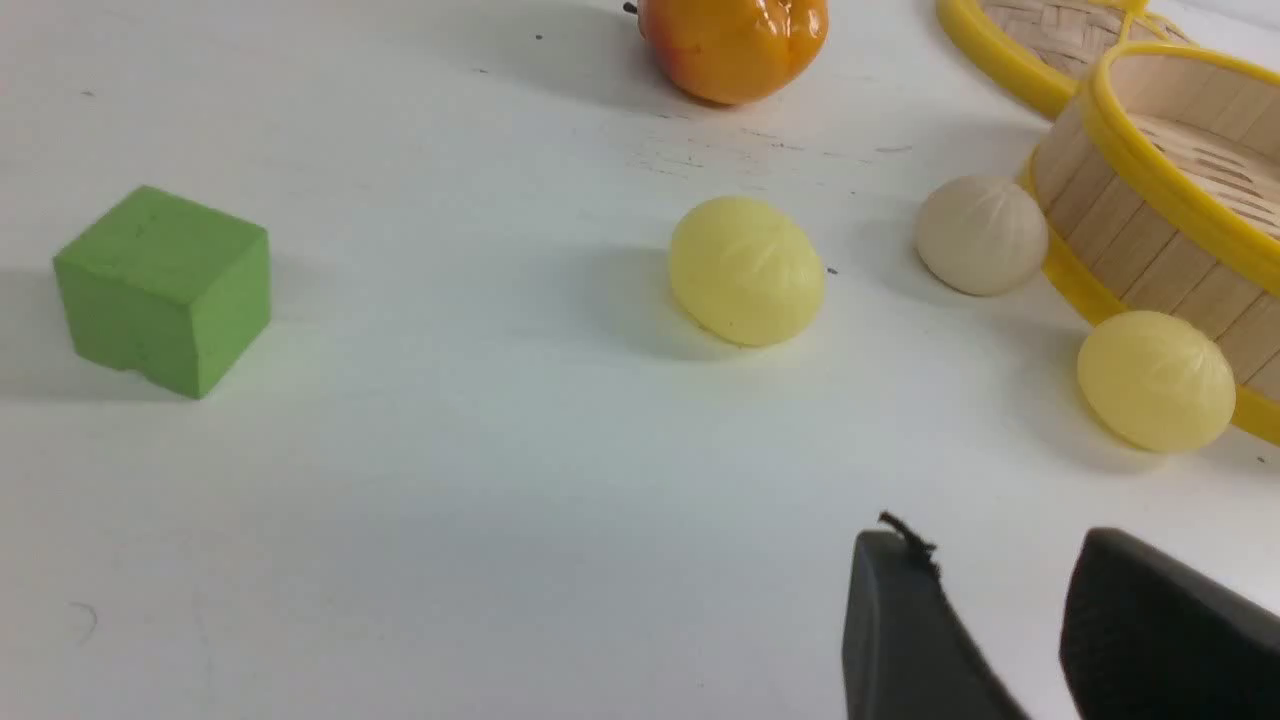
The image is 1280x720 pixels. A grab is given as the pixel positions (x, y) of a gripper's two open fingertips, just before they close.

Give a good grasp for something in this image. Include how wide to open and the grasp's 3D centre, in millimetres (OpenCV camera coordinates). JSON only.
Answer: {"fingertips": [[85, 406], [284, 260]], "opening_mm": 69, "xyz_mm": [-117, -12, 235]}

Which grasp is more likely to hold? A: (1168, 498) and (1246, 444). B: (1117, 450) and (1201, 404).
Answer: B

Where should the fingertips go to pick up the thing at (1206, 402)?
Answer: [[1079, 337], [1206, 470]]

